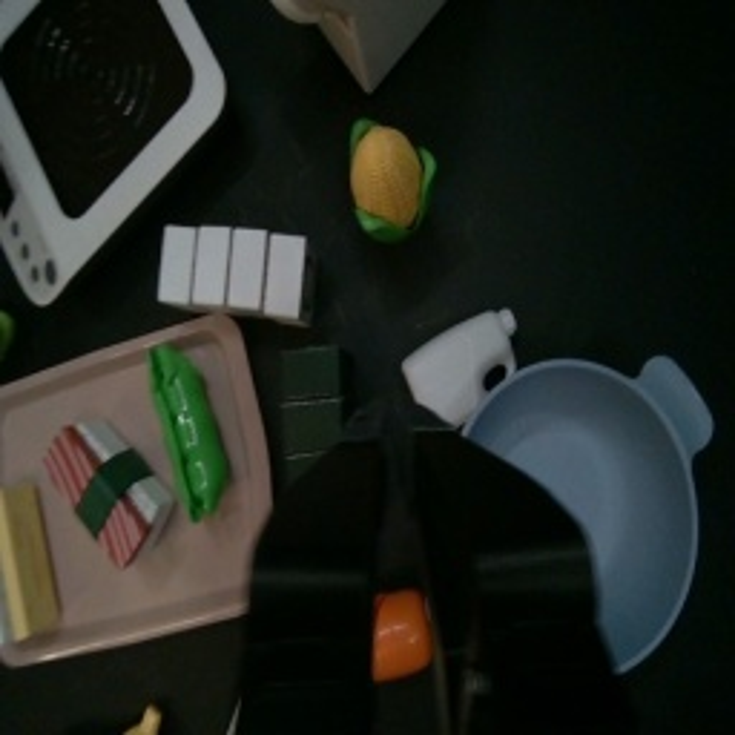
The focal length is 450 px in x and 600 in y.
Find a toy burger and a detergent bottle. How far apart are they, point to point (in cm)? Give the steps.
Toy burger: pixel (389, 173), depth ≈ 22.4 cm
Detergent bottle: pixel (455, 363), depth ≈ 26.0 cm
Gap in the image plane ≈ 8.1 cm
Depth gap = 26.0 − 22.4 = 3.6 cm
Distance = √(gap in the image plane² + depth gap²) = √(8.1² + 3.6²) = 8.9 cm
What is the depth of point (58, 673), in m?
0.313
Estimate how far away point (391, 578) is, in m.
0.282
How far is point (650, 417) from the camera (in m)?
0.222
